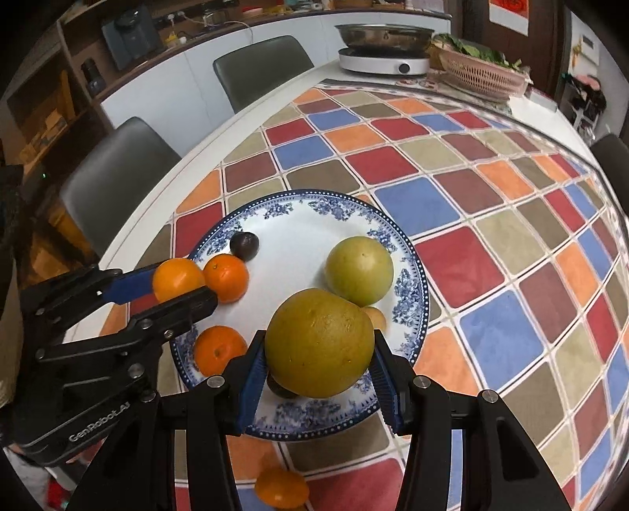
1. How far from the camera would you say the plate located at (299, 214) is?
23.0 centimeters.
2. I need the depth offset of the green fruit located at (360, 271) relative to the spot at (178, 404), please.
9.0 centimeters.
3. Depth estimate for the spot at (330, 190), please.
25.3 centimeters.
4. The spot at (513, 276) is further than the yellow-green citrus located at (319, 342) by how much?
8.1 centimeters.
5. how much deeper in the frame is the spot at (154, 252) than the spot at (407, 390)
18.5 centimeters.
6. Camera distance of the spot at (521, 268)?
17.1 centimeters.
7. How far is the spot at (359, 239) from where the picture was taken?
15.9 centimeters.
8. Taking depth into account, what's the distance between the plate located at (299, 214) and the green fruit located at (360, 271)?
10.4 centimeters.
